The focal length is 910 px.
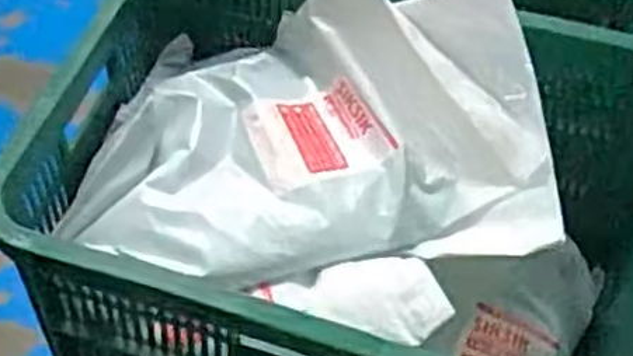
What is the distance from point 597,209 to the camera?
902 mm

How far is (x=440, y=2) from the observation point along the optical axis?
2.549ft

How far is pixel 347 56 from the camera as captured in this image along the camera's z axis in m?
0.819

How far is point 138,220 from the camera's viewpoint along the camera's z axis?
74.5 cm

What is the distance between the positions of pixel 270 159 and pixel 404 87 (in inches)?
5.31

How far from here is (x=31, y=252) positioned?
0.619 m

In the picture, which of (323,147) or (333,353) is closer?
(333,353)

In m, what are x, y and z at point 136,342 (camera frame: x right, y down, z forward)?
(-0.139, 0.128, 0.706)

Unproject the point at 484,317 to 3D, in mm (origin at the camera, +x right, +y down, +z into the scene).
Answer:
(155, 129, 861)

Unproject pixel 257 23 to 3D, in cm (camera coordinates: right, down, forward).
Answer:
(-5.7, -14.9, 87.3)

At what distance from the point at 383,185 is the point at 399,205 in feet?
0.069

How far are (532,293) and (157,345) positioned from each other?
1.183ft

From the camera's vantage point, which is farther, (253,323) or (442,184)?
(442,184)

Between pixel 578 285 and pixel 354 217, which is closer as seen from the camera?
pixel 354 217

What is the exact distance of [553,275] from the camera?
877 millimetres

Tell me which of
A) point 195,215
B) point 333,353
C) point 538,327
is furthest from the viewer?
point 538,327

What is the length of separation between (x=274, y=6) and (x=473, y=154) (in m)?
0.232

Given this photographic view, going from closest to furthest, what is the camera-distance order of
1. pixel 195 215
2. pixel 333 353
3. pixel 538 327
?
pixel 333 353 → pixel 195 215 → pixel 538 327

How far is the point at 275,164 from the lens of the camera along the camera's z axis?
2.555 feet

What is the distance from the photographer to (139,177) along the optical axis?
2.556 feet

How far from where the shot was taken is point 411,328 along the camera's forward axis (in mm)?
684

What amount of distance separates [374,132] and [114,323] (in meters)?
0.272

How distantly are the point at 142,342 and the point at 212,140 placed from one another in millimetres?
186
